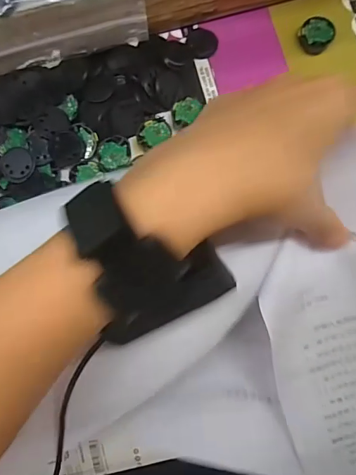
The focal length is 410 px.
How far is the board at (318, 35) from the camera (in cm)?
36.9
